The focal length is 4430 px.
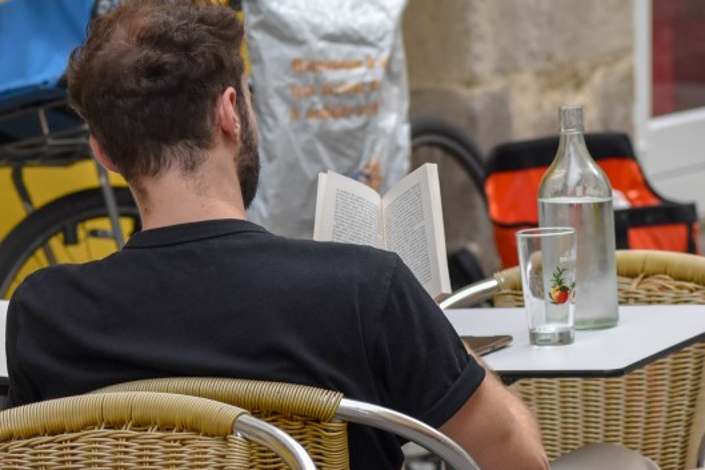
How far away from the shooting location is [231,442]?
465 cm

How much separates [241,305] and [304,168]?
19.6ft

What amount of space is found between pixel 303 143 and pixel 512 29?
322 cm

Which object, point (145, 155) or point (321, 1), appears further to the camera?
point (321, 1)

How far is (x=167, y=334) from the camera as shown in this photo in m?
5.12

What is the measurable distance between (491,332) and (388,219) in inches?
11.6

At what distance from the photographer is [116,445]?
473cm

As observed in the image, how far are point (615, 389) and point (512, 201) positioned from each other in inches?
104

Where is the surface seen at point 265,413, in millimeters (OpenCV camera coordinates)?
(-94, 195, 4830)

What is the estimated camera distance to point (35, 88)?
9.76 metres

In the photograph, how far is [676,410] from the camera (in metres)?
6.95

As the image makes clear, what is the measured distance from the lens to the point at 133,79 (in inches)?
209

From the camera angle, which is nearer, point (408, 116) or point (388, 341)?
point (388, 341)

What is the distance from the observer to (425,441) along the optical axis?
490cm

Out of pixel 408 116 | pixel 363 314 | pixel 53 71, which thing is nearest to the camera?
pixel 363 314

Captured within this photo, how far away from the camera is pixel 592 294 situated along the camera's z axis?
253 inches

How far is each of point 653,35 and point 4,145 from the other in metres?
7.15

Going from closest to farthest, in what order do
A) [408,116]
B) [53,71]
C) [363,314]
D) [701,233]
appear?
[363,314], [53,71], [408,116], [701,233]

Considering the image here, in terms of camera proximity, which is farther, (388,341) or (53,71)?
(53,71)

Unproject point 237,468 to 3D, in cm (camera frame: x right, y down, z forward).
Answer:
(-12, 24, 464)

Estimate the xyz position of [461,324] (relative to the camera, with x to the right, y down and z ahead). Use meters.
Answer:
(0.17, 0.14, 6.72)

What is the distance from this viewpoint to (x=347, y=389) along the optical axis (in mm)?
5062

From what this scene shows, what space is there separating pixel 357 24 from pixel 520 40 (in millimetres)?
3176
